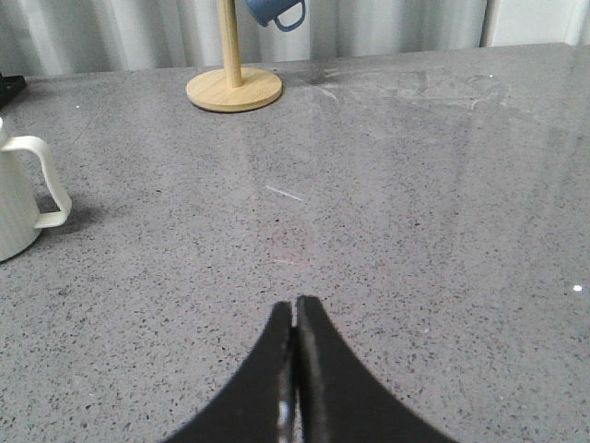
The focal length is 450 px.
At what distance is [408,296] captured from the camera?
303 millimetres

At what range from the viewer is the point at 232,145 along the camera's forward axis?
1.626ft

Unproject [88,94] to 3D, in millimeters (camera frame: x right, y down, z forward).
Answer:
(-286, -163, 642)

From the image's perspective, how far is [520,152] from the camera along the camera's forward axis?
44.8cm

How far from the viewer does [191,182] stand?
0.437 meters

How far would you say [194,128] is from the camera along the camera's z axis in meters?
0.534

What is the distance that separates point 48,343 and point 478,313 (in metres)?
0.272

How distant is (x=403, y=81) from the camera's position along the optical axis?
0.621 metres

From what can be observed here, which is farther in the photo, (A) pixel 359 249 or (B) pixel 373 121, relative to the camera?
(B) pixel 373 121

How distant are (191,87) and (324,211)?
1.054 ft

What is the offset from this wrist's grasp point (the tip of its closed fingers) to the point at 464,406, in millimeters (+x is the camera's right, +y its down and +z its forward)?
(87, 71, 124)

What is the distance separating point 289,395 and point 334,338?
1.9 cm

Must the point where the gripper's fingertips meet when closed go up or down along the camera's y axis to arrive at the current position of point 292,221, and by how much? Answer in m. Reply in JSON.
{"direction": "up", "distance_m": 0.023}

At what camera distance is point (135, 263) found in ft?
1.134

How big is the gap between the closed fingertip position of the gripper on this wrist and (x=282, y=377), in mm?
38

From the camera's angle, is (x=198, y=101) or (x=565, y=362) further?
(x=198, y=101)

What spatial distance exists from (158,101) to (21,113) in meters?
0.176

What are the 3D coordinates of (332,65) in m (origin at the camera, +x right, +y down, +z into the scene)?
(0.061, -0.222, 0.693)

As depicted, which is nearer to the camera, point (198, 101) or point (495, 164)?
point (495, 164)

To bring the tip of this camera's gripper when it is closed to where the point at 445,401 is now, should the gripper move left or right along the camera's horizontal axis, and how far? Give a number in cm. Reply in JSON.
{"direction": "right", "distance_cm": 7.9}

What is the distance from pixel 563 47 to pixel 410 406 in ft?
2.199

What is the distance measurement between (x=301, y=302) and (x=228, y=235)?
26.0 cm

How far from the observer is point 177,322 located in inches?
11.66

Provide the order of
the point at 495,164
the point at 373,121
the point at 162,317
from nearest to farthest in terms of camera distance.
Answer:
the point at 162,317
the point at 495,164
the point at 373,121

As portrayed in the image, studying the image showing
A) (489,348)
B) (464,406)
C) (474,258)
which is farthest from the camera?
(474,258)

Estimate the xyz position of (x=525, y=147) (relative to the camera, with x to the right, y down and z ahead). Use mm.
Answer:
(234, -64, 458)

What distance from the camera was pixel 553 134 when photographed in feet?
1.563
